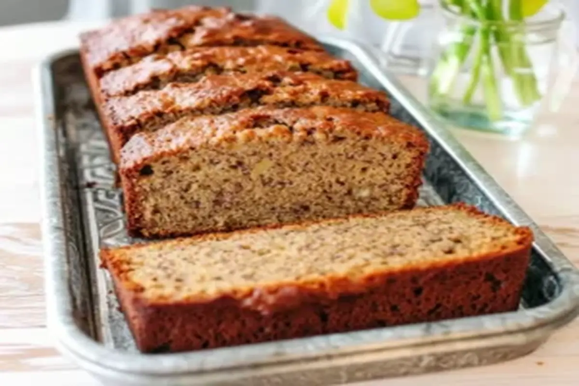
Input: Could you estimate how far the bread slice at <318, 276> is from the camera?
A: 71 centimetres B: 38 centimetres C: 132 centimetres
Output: B: 38 centimetres
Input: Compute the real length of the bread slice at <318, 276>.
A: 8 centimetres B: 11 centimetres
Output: B: 11 centimetres
